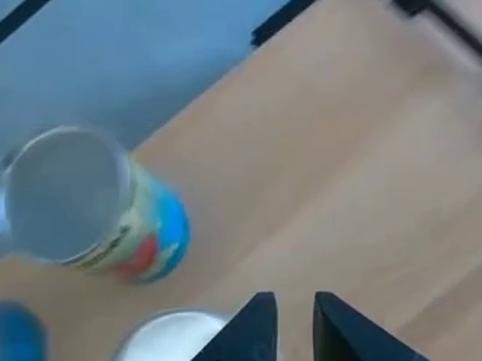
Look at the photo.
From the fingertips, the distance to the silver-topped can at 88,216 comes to 5.2 inches.
